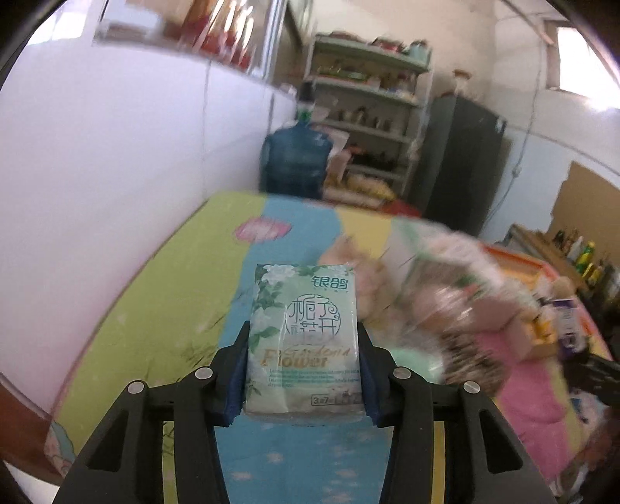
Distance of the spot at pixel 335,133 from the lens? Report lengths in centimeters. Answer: 117 cm
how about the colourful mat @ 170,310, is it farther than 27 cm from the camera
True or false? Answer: false
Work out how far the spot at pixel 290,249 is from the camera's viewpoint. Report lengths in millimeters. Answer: 298 mm
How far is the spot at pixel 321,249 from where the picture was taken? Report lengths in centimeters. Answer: 31 cm
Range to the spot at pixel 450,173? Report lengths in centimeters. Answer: 159 cm
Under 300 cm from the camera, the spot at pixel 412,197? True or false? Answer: true
